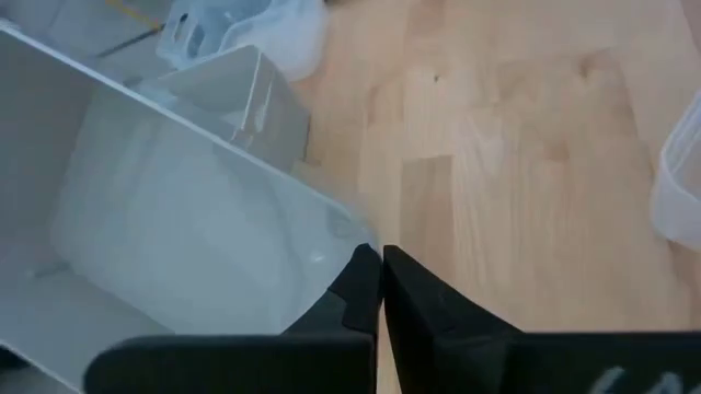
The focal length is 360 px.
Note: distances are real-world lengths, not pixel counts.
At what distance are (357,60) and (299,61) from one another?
0.235 ft

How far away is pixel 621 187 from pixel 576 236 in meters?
0.048

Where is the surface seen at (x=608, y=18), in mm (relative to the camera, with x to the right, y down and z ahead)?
(224, -161, 309)

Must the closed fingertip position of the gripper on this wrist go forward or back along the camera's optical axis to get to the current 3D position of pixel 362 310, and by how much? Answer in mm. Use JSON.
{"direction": "back", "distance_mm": 44}

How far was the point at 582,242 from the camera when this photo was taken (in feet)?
0.839

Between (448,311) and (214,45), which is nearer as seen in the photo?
(448,311)

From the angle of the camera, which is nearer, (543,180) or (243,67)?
(543,180)

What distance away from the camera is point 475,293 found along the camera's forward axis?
10.91 inches

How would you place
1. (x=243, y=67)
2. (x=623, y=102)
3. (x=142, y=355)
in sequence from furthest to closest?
(x=243, y=67) → (x=623, y=102) → (x=142, y=355)

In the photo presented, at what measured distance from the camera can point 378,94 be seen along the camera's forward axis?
0.403 metres

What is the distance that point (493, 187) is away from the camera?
0.989 ft

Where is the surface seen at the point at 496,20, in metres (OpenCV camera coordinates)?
(0.148, -0.187, 0.364)

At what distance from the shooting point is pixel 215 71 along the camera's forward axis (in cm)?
40.4

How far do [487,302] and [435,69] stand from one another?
0.243 metres

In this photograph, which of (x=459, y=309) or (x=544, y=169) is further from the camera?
(x=544, y=169)

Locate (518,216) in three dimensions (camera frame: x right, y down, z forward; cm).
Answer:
(13.2, 1.2, 28.3)

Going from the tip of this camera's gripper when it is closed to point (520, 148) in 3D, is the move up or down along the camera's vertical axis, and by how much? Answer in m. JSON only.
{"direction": "up", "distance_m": 0.064}

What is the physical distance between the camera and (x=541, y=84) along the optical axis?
315 millimetres

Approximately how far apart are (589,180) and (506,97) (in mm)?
106

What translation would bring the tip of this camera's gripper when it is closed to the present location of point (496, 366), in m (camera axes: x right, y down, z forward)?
(0.006, 0.000, -0.069)

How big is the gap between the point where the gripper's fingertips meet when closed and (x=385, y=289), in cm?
1.9

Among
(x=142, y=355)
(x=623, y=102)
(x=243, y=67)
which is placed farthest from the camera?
(x=243, y=67)

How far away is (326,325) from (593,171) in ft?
0.937

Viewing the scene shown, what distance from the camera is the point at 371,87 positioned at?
412 mm

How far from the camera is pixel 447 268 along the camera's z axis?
0.295 meters

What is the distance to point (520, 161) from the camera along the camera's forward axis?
0.299m

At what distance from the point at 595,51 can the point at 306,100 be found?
311mm
